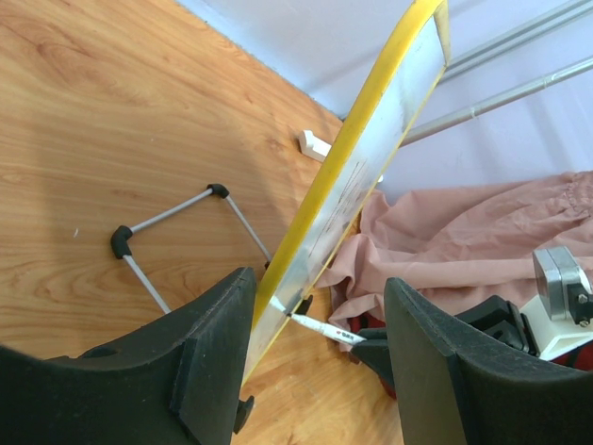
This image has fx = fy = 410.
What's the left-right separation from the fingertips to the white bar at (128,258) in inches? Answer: 5.4 to the left
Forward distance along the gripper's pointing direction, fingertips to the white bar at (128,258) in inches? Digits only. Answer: 3.4
